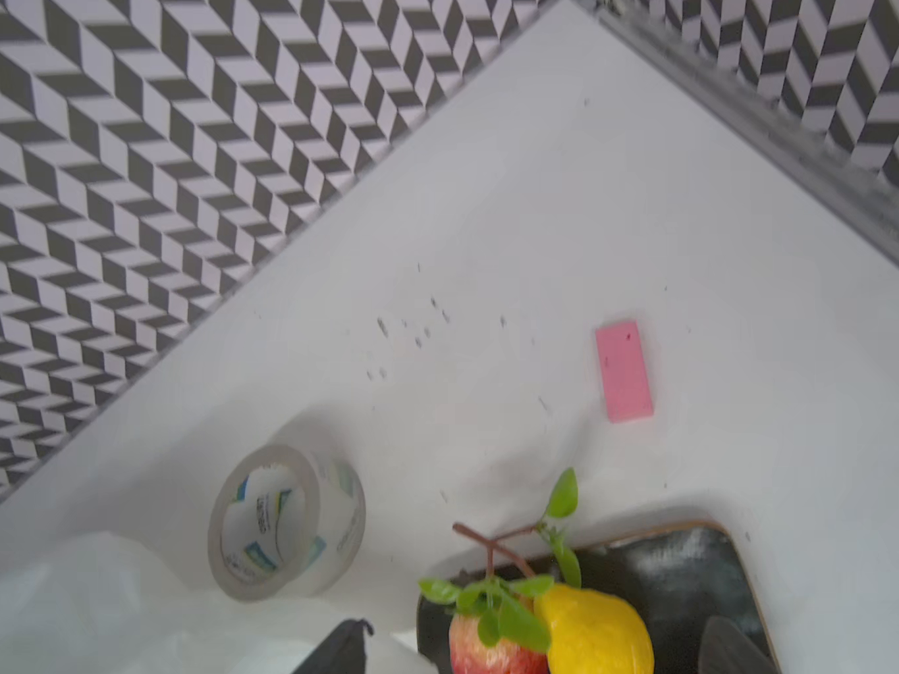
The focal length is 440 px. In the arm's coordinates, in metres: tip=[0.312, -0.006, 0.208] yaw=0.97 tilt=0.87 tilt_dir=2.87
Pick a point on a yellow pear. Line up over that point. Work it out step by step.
Yellow pear: at (595, 656)
Going straight down, the gripper lands at: (608, 580)
Offset right in the image ≈ -0.002 m
Offset up in the image ≈ -0.028 m
Image right, in the arm's axes = (cos(yaw), sin(yaw)) = (cos(0.97), sin(0.97)) = (0.565, 0.825)
Image up, in the arm's axes = (-sin(yaw), cos(yaw)) = (-0.825, 0.565)
Move = offset right * image right + offset up * image up = -0.002 * (0.565, 0.825) + (-0.028) * (-0.825, 0.565) = (0.022, -0.017) m
Target = tip + move = (0.312, -0.006) + (0.022, -0.017) = (0.334, -0.023) m
Length of the move = sqrt(0.022^2 + (-0.017)^2) = 0.028 m
Lined up before the move (within 0.02 m)? 0.028 >= 0.02, so no
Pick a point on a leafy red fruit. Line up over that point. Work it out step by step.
Leafy red fruit: at (498, 673)
Going straight down, the gripper lands at: (608, 580)
Offset right in the image ≈ -0.052 m
Offset up in the image ≈ -0.039 m
Image right, in the arm's axes = (cos(yaw), sin(yaw)) = (cos(0.97), sin(0.97)) = (0.565, 0.825)
Image up, in the arm's axes = (-sin(yaw), cos(yaw)) = (-0.825, 0.565)
Move = offset right * image right + offset up * image up = -0.052 * (0.565, 0.825) + (-0.039) * (-0.825, 0.565) = (0.003, -0.065) m
Target = tip + move = (0.312, -0.006) + (0.003, -0.065) = (0.315, -0.071) m
Length of the move = sqrt(0.003^2 + (-0.065)^2) = 0.065 m
Lined up before the move (within 0.02 m)? 0.065 >= 0.02, so no
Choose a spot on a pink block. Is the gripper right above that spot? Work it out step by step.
Pink block: at (624, 370)
Going straight down, the gripper lands at: (608, 580)
Offset right in the image ≈ 0.022 m
Offset up in the image ≈ 0.120 m
Image right, in the arm's axes = (cos(yaw), sin(yaw)) = (cos(0.97), sin(0.97)) = (0.565, 0.825)
Image up, in the arm's axes = (-sin(yaw), cos(yaw)) = (-0.825, 0.565)
Move = offset right * image right + offset up * image up = 0.022 * (0.565, 0.825) + 0.120 * (-0.825, 0.565) = (-0.087, 0.086) m
Target = tip + move = (0.312, -0.006) + (-0.087, 0.086) = (0.225, 0.080) m
Length of the move = sqrt((-0.087)^2 + 0.086^2) = 0.122 m
Lined up (within 0.02 m)? 0.122 >= 0.02, so no
